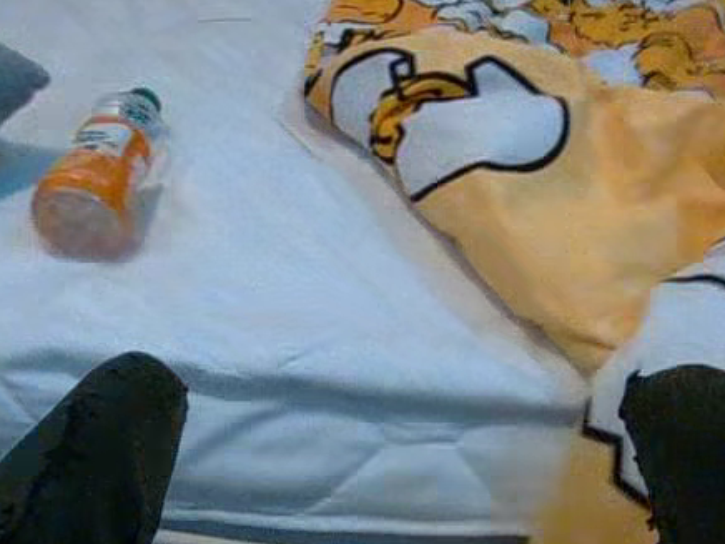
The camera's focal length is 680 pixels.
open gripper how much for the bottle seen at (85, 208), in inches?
2.2
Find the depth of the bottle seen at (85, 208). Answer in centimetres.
40.8
